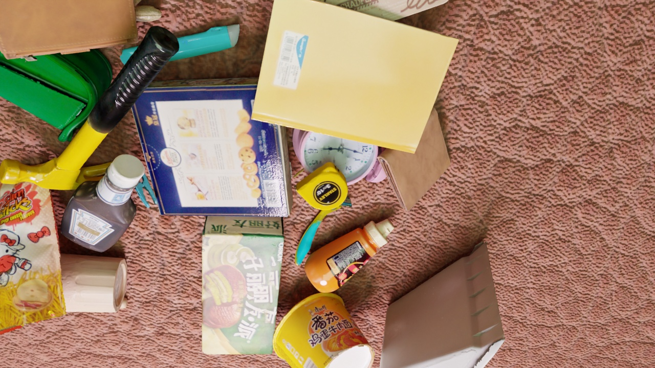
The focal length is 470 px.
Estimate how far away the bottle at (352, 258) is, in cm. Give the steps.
Opposite edges: (310, 282), (391, 222)
Real size across the line of sight ≈ 15.2 cm
Size in the image = √((391 - 310)² + (282 - 222)²) = 101 px
Distance from the camera = focal length · real size / size in the image = 470 · 15.2 / 101 = 70.7 cm
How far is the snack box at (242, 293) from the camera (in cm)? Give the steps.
Opposite edges: (240, 216), (239, 354)
Real size across the line of sight ≈ 21.3 cm
Size in the image = √((240 - 239)² + (354 - 216)²) = 138 px
Distance from the camera = focal length · real size / size in the image = 470 · 21.3 / 138 = 72.5 cm
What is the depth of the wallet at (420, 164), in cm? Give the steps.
Opposite edges: (433, 108), (405, 209)
Real size across the line of sight ≈ 14.2 cm
Size in the image = √((433 - 405)² + (209 - 108)²) = 105 px
Distance from the camera = focal length · real size / size in the image = 470 · 14.2 / 105 = 63.6 cm
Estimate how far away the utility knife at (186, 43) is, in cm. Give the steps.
Opposite edges: (121, 62), (239, 33)
Real size across the line of sight ≈ 14.6 cm
Size in the image = √((239 - 121)² + (62 - 33)²) = 122 px
Distance from the camera = focal length · real size / size in the image = 470 · 14.6 / 122 = 56.2 cm
